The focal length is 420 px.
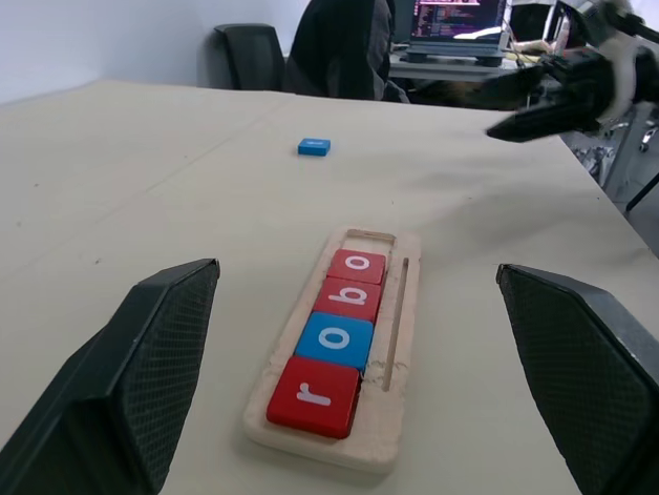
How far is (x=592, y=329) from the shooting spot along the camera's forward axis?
2.66 inches

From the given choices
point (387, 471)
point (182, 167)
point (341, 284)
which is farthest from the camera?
point (182, 167)

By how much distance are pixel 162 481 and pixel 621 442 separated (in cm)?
7.4

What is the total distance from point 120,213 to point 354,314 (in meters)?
0.21

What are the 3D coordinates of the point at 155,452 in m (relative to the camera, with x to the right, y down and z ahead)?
(-0.028, 0.033, 0.067)

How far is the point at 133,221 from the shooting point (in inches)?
11.80

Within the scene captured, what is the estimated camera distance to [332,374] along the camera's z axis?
0.523 ft

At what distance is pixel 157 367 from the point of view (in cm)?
6.7

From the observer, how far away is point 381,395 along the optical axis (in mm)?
158

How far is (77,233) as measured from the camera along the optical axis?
0.930 feet

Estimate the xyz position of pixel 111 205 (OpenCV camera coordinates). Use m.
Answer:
(-0.170, -0.033, 0.322)

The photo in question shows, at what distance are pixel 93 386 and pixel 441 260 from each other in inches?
8.83

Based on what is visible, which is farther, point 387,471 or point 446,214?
point 446,214

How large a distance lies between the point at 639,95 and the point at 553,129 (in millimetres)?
61

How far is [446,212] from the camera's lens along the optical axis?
0.32 metres

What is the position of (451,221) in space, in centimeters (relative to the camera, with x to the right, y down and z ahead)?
(9.1, -1.9, 30.6)

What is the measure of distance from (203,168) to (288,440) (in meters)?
0.31

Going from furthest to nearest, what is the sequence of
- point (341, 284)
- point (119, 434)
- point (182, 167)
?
point (182, 167), point (341, 284), point (119, 434)

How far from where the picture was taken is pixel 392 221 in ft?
1.00

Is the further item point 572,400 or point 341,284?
point 341,284

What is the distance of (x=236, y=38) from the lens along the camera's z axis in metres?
1.19

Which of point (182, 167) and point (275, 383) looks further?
point (182, 167)
